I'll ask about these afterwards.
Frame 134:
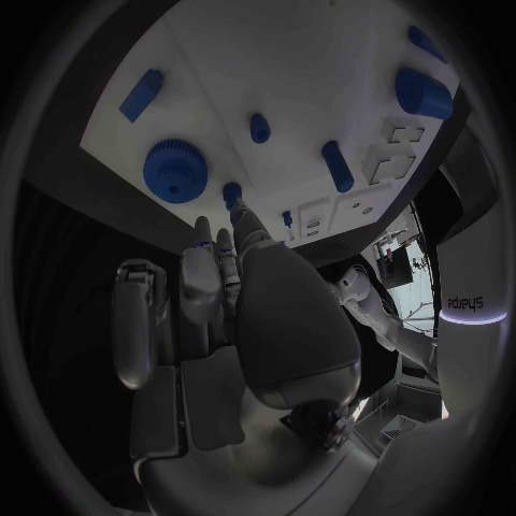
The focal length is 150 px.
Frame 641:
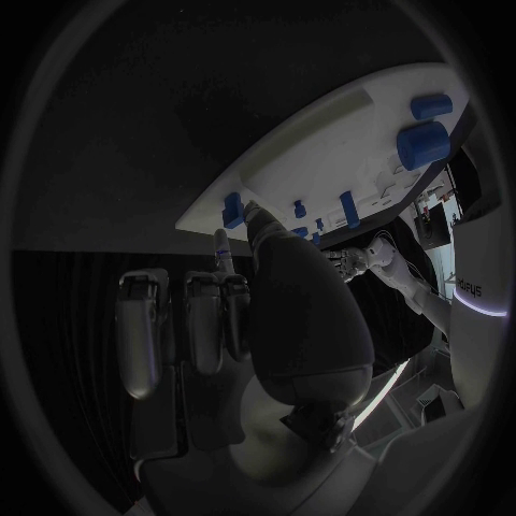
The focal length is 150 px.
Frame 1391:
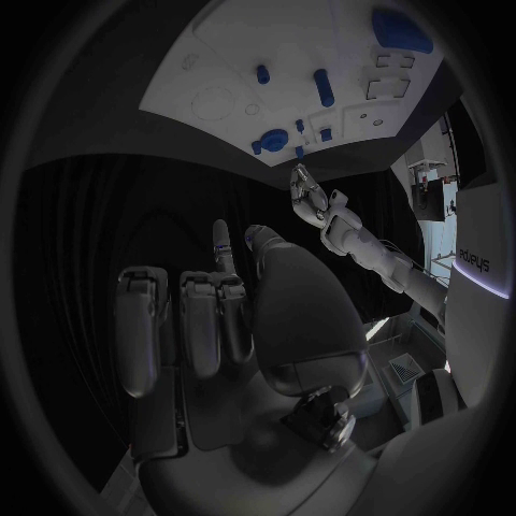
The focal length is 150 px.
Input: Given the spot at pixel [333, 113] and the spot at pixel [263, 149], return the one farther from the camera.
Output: The spot at pixel [263, 149]
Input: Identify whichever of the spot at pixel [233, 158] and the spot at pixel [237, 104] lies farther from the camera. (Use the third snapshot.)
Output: The spot at pixel [233, 158]
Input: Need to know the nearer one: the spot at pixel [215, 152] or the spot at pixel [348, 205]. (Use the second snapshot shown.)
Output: The spot at pixel [215, 152]
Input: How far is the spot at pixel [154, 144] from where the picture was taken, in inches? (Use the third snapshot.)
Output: Around 7.7 inches
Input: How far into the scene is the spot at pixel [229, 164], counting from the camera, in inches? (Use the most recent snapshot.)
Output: Around 14.9 inches
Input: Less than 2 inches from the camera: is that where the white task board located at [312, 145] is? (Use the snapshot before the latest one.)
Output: No
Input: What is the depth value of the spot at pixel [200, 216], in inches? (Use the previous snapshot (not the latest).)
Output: Around 6.5 inches
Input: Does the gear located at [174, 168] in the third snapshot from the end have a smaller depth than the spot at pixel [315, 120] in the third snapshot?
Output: Yes
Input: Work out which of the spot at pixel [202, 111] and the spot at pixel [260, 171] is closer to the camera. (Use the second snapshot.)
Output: The spot at pixel [202, 111]
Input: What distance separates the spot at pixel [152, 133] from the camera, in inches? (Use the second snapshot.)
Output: Around 2.7 inches
